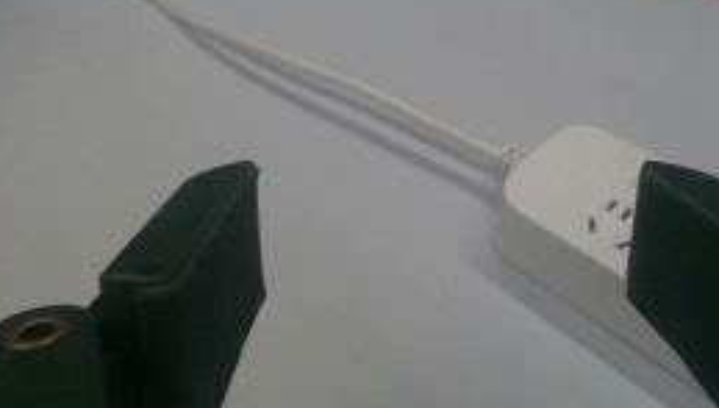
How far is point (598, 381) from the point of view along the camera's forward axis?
8.36 inches

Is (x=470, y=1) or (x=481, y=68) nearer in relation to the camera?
(x=481, y=68)

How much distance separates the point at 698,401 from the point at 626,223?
0.211ft

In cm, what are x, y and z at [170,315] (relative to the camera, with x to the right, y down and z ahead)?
(-2.1, 1.2, 6.8)

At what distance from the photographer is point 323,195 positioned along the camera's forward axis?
27.5cm

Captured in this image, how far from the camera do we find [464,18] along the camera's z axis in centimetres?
37.4

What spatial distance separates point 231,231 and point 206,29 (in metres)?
0.301

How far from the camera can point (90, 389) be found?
58mm

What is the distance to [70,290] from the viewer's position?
0.246 m

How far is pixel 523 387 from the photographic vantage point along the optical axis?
21.2cm

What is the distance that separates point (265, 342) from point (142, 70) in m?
0.195

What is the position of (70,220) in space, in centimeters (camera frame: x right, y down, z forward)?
(-12.7, 0.7, 27.0)

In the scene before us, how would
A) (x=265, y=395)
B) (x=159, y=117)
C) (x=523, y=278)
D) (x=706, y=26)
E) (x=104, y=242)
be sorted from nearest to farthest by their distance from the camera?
1. (x=265, y=395)
2. (x=523, y=278)
3. (x=104, y=242)
4. (x=159, y=117)
5. (x=706, y=26)

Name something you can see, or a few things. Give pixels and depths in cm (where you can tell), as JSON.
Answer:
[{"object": "strip", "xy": [584, 215], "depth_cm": 22.5}, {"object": "cable", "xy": [251, 51]}]

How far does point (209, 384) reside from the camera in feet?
0.253

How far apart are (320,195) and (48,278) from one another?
117mm

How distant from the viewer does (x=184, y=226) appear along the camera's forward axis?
0.262ft

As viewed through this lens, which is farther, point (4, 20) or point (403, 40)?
point (4, 20)
